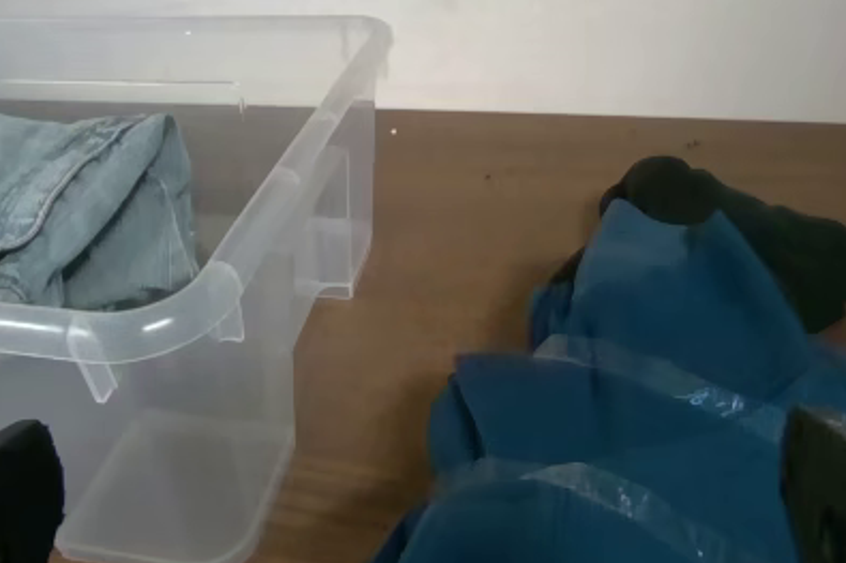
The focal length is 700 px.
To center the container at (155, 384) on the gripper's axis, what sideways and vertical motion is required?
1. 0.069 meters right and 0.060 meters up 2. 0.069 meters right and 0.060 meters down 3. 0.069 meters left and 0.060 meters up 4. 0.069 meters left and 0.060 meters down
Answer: 4.
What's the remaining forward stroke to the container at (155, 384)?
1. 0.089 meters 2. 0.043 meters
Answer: 1.
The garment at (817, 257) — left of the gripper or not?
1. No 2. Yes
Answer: 1.
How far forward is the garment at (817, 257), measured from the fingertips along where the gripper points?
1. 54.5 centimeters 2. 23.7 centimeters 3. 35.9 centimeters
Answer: 2.
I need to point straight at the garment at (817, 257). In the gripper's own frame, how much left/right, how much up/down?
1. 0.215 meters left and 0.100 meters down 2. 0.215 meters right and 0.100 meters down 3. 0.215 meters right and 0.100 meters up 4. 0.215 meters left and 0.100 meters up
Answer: 2.
